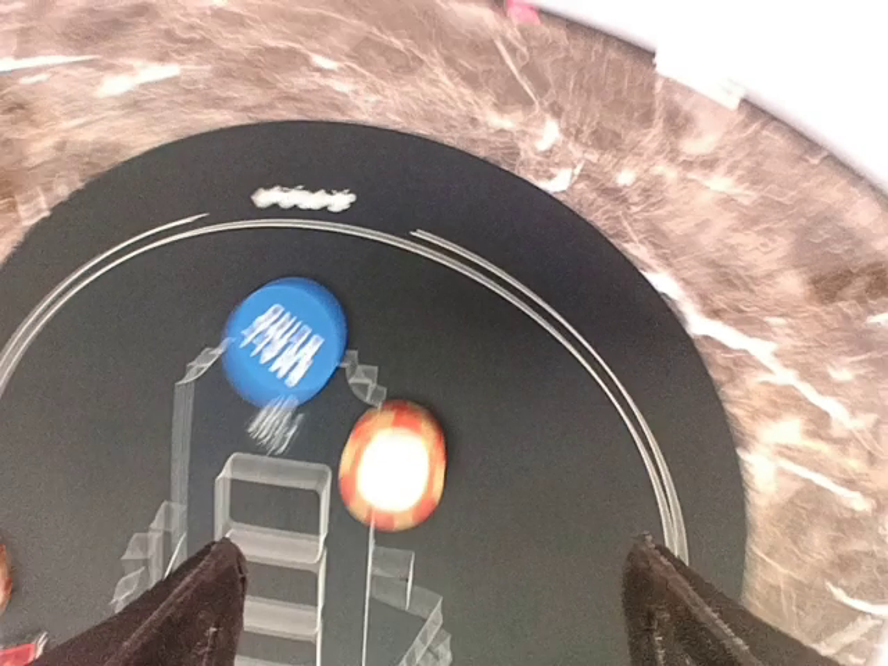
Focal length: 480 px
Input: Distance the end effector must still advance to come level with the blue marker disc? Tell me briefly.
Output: The blue marker disc: 0.109 metres.
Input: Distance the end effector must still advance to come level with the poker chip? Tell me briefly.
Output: The poker chip: 0.079 metres.
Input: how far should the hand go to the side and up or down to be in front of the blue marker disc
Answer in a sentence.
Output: Go 0.062 metres to the left and 0.002 metres up.
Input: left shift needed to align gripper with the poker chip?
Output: Yes.
